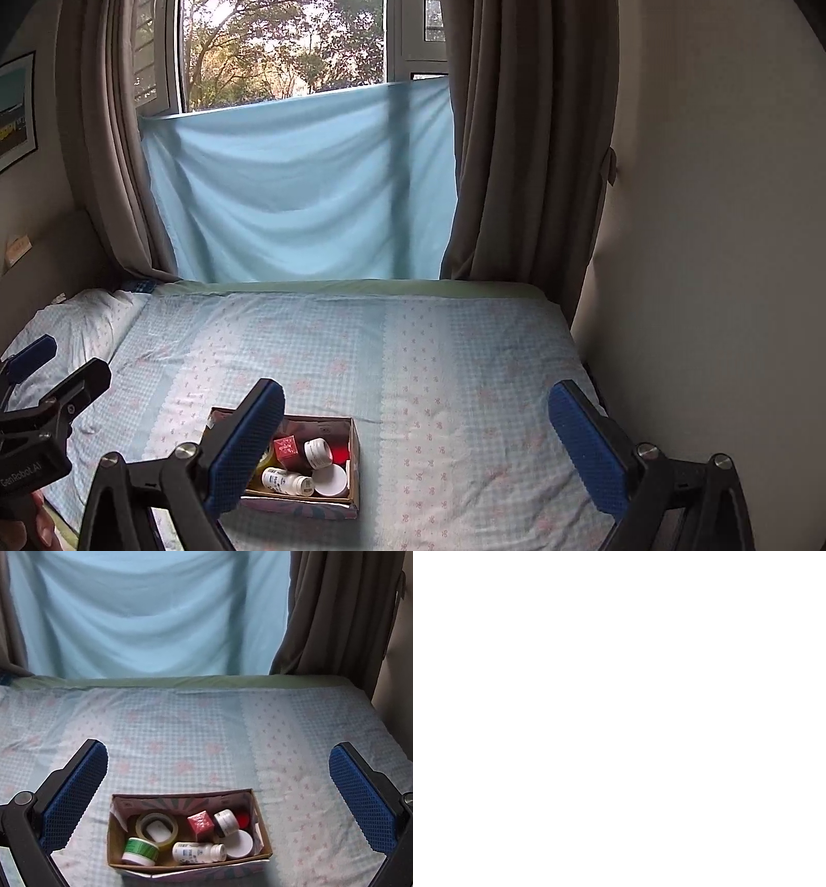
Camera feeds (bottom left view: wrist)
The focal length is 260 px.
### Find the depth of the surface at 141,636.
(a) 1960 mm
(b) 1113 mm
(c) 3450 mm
b

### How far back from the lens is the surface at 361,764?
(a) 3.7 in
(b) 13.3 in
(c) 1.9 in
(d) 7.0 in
a

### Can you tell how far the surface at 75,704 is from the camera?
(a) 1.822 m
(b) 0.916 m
b

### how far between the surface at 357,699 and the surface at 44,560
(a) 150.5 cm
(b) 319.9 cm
a

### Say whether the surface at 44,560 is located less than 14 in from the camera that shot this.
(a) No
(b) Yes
a

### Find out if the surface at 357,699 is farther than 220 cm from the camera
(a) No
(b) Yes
a

